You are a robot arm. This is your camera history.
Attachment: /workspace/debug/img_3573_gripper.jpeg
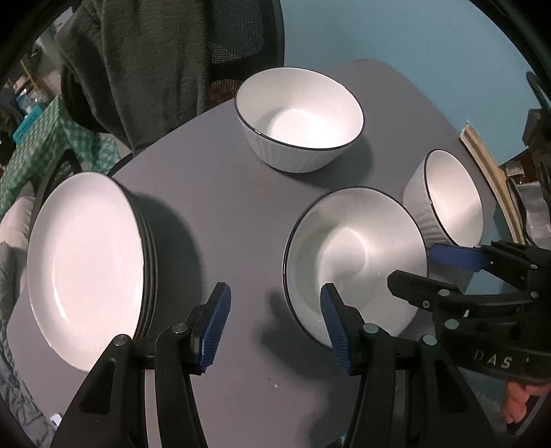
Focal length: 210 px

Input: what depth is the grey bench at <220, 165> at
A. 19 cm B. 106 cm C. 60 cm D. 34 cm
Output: A
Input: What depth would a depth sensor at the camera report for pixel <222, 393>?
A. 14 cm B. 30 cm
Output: A
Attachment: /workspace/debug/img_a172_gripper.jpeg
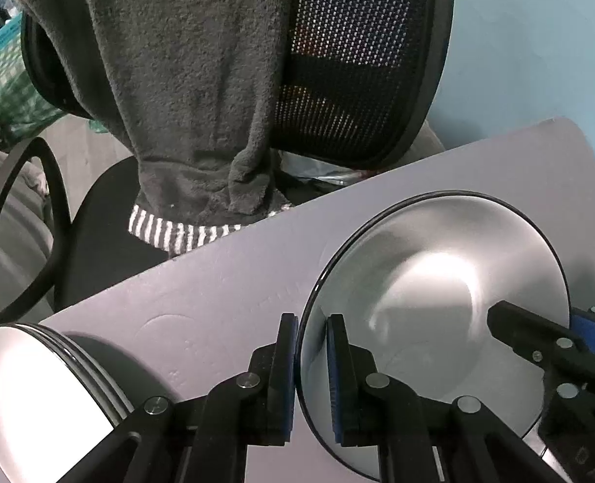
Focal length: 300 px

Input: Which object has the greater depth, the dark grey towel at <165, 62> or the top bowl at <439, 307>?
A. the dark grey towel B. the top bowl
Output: A
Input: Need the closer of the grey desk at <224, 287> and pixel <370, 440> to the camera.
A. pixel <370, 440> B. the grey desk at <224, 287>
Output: A
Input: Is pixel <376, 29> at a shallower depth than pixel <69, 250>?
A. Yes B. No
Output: A
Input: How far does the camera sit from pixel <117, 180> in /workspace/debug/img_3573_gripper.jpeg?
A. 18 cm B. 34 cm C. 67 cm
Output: A
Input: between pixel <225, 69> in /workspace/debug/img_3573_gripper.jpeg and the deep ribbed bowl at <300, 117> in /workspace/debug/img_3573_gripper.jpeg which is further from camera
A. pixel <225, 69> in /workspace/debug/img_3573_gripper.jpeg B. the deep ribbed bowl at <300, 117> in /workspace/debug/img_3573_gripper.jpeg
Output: A
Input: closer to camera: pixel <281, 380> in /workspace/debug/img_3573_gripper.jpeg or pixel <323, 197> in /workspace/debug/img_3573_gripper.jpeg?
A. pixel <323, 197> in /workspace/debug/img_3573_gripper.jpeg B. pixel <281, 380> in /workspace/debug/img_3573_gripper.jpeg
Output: A
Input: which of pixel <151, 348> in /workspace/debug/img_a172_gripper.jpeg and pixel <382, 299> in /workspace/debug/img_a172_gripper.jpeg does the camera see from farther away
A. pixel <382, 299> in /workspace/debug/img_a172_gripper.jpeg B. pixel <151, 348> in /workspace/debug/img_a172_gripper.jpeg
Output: B
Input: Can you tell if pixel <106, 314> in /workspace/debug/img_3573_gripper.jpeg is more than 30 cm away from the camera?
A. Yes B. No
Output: B
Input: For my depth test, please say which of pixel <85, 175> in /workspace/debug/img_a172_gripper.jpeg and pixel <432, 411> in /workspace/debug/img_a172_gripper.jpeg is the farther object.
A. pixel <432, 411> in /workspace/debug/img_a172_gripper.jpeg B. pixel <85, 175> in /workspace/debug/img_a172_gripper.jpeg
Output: B
